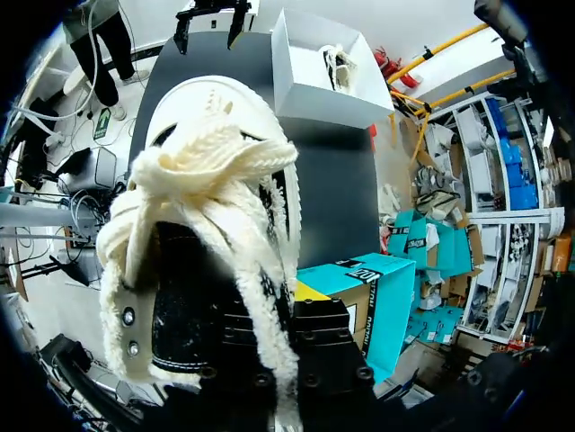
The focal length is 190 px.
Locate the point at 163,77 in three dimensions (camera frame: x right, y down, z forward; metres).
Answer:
(-0.357, -0.387, 0.341)

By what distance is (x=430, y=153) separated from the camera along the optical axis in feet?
5.382

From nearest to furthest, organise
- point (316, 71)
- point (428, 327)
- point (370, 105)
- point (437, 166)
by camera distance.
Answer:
1. point (370, 105)
2. point (316, 71)
3. point (428, 327)
4. point (437, 166)

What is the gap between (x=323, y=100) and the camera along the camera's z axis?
368 millimetres

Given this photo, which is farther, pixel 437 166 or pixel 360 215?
pixel 437 166

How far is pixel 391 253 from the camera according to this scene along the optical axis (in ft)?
4.212

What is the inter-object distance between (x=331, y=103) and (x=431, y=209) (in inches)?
58.85

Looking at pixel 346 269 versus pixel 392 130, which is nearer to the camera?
pixel 346 269

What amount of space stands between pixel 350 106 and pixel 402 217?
119.6 centimetres

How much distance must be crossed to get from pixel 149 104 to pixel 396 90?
7.218ft

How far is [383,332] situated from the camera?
17.28 inches

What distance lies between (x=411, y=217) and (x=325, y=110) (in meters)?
1.157

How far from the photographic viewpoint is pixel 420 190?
54.57 inches

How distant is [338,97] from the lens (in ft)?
1.158

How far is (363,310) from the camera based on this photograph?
0.503 meters

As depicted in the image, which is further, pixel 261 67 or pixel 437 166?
pixel 437 166

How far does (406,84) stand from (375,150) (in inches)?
38.46

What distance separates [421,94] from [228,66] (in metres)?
2.033

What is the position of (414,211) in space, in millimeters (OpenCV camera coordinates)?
(949, -23, 1204)

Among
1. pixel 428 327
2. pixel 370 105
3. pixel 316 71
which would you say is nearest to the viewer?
pixel 370 105

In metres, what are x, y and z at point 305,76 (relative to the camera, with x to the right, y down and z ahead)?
(0.046, -0.365, 0.408)

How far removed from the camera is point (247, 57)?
0.417 meters

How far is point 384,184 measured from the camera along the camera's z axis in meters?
1.500
